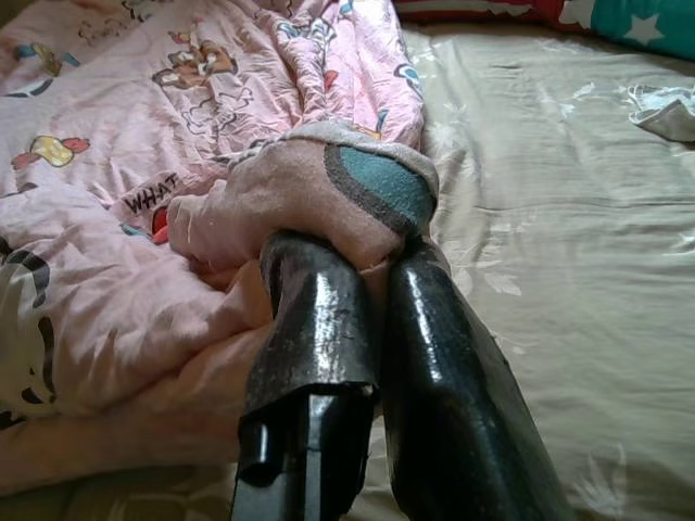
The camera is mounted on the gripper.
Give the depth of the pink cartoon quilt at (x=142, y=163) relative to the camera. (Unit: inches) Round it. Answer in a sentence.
The pink cartoon quilt at (x=142, y=163) sits about 25 in away.
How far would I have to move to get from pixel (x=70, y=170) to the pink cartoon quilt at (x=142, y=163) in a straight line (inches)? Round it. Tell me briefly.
Around 4 in, point to point.
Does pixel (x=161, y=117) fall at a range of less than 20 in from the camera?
No
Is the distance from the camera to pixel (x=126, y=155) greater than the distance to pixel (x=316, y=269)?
Yes
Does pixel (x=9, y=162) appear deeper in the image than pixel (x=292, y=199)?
Yes
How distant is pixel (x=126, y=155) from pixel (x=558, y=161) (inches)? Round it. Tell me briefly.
About 26 in apart.
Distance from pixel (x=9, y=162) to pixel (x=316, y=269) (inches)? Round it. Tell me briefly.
30 in or so.
